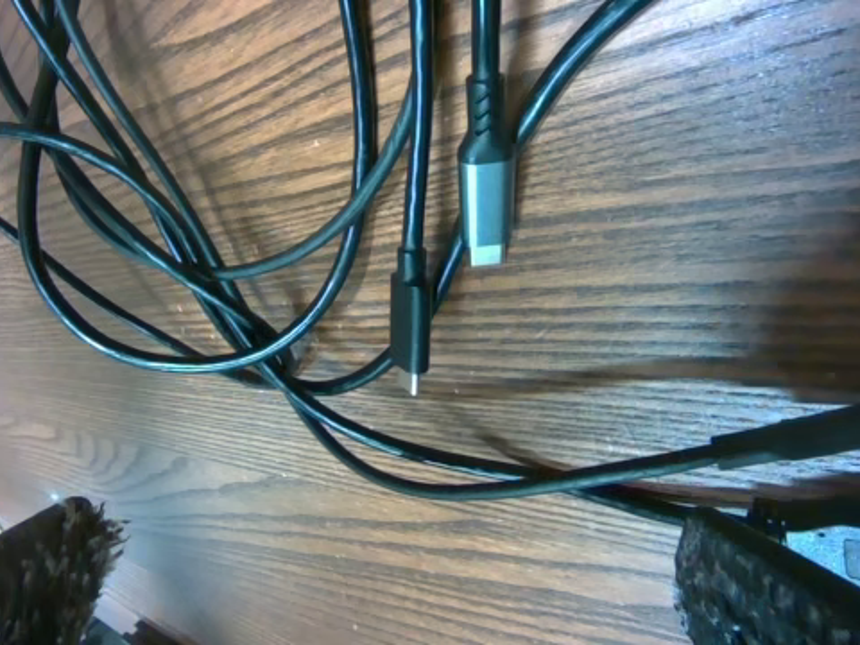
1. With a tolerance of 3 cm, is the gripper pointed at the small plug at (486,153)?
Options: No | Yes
No
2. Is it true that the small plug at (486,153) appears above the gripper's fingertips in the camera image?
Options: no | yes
yes
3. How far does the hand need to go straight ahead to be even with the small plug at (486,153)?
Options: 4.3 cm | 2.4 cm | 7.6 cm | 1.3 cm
4.3 cm
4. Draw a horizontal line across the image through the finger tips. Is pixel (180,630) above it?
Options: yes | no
no
